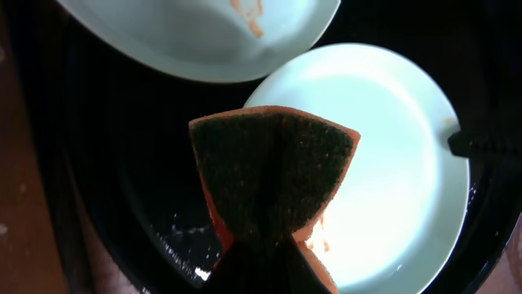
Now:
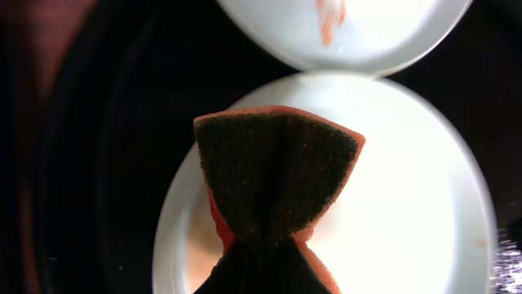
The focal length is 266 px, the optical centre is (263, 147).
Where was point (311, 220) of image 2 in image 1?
on the gripper
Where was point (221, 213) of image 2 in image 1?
on the gripper
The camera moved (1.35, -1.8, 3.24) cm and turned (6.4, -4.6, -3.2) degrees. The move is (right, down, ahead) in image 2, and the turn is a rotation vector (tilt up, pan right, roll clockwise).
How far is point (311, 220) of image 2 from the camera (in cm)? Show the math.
Same point in image 1: it moves with the camera, so can't triangulate
Depth by eye ~ 8.2 cm
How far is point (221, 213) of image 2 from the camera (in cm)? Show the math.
Same point in image 1: it moves with the camera, so can't triangulate
Depth by eye ~ 8.1 cm
